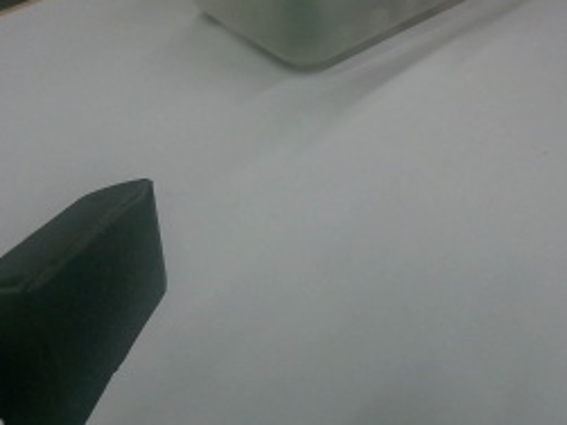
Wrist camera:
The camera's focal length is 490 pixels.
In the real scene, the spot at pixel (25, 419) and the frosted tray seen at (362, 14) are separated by 9.5 inches, point to point.
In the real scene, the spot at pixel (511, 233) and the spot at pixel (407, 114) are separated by 3.3 inches, point to point.
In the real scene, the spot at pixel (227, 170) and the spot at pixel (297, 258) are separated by 2.4 inches, point to point.
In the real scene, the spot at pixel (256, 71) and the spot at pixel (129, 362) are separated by 6.9 inches, point to point.
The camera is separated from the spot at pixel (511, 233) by 6.8 inches.
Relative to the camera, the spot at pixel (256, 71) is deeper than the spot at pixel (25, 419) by 8.2 inches.
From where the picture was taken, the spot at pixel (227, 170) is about 8.7 inches away.
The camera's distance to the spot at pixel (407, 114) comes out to 9.1 inches.
